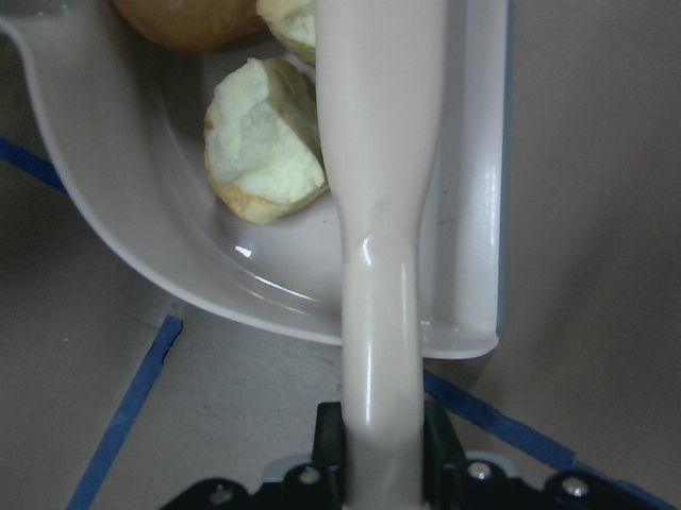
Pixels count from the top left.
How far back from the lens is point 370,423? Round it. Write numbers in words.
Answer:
Fifteen centimetres.
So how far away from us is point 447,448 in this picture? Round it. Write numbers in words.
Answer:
Thirteen centimetres.
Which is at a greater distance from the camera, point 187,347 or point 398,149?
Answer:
Point 187,347.
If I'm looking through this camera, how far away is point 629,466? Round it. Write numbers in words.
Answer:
Twenty centimetres.
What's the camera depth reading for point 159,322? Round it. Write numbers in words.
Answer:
Twenty-three centimetres.
